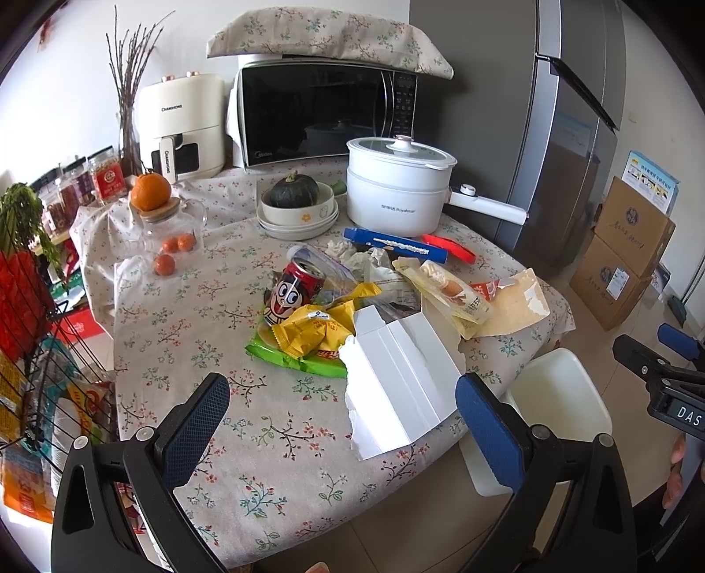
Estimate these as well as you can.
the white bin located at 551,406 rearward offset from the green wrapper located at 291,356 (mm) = 128
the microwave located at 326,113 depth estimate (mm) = 535
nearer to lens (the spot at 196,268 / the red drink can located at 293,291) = red drink can located at 293,291
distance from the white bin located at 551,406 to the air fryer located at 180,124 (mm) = 1067
